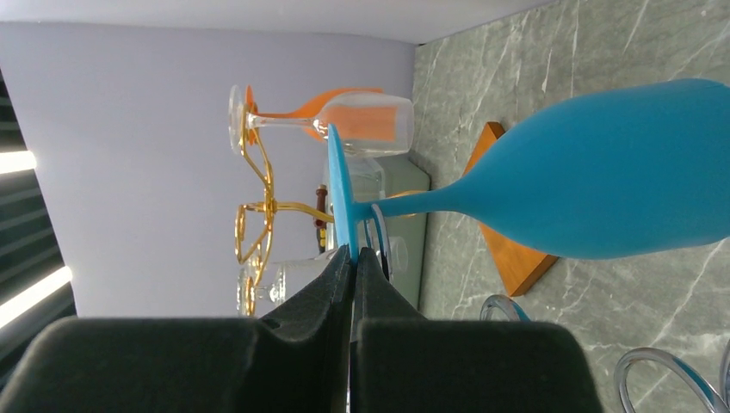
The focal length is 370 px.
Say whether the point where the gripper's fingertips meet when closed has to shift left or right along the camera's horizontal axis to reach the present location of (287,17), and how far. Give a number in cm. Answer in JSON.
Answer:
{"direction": "left", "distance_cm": 14.6}

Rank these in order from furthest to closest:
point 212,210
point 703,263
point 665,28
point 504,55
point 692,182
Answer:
point 212,210, point 504,55, point 665,28, point 703,263, point 692,182

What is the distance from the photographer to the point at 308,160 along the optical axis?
3.088 feet

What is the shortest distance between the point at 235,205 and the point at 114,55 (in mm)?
415

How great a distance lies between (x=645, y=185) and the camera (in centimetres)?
12.9

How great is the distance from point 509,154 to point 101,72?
0.965 meters

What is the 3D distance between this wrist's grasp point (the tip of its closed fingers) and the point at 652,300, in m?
0.295

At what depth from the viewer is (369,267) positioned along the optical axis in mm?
113

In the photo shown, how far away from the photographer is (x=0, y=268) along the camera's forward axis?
8.467 feet

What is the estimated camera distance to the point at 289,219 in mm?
981

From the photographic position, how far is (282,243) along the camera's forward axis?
998 millimetres

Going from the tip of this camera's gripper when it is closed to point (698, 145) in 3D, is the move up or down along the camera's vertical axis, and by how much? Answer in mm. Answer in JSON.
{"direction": "up", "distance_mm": 39}

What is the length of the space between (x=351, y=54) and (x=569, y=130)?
0.829 meters

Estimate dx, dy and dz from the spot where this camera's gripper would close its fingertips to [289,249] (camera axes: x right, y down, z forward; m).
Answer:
(-0.215, 0.101, 0.858)

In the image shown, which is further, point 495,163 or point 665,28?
point 665,28

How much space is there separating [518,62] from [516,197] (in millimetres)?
415

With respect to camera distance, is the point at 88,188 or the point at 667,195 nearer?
the point at 667,195

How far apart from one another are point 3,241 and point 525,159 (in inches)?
141.37

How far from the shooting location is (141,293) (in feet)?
3.274

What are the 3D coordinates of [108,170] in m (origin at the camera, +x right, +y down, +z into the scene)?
(-0.625, -0.081, 0.880)

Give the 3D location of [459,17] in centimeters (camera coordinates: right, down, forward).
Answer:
(13.2, -28.3, 56.2)

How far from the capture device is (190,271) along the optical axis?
3.263 feet

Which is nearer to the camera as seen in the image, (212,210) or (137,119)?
(137,119)

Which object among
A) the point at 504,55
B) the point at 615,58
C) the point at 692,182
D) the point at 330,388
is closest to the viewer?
the point at 330,388

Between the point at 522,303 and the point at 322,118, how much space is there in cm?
34.7

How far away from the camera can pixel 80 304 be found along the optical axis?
38.90 inches

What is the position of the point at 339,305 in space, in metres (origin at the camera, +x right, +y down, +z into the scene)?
(-0.007, 0.023, 0.087)
